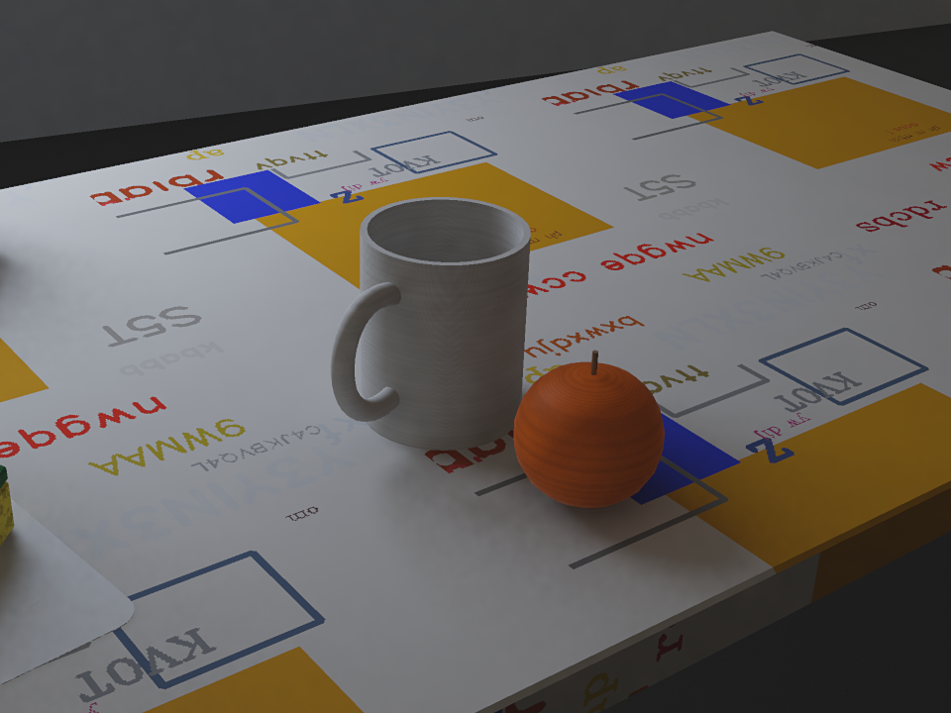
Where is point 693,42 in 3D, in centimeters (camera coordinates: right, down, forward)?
(57.4, -82.6, 390.1)

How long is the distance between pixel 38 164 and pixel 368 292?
263.7 centimetres

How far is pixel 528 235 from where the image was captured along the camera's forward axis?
641 millimetres

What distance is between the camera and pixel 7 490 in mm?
579

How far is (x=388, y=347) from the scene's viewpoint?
0.638 meters

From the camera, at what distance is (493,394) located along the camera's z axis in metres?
0.650

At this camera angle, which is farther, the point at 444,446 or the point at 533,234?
the point at 533,234

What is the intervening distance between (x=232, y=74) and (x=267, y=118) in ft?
0.409

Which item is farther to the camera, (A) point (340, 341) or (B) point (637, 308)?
(B) point (637, 308)

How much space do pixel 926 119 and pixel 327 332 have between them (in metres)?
0.539

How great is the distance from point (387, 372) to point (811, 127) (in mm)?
517

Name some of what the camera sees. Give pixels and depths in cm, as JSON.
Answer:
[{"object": "mug", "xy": [437, 324], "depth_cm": 62.4}]

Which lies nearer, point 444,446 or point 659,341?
point 444,446

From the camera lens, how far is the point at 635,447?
0.589 metres

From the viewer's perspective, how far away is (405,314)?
24.63 inches

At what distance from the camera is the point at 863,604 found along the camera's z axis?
73.32 inches

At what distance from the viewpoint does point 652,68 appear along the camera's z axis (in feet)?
3.796

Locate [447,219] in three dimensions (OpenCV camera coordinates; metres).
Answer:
(-0.013, -0.063, 0.678)
